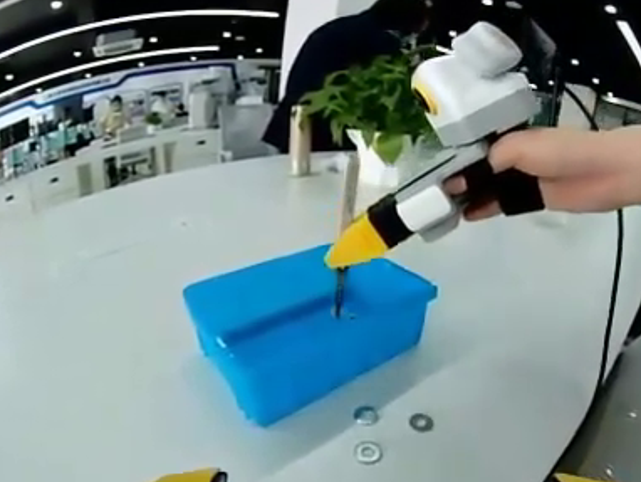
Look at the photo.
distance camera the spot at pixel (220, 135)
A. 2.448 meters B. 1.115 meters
A.
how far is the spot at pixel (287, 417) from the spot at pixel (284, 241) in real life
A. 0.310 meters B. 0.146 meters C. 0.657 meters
A.
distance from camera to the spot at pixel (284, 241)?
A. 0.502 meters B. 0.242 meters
A.
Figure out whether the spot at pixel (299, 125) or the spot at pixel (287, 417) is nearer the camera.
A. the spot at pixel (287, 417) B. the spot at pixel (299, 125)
A.
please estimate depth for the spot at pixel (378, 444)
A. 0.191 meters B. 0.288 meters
A.
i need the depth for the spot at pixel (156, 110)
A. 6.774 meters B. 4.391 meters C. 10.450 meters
B.
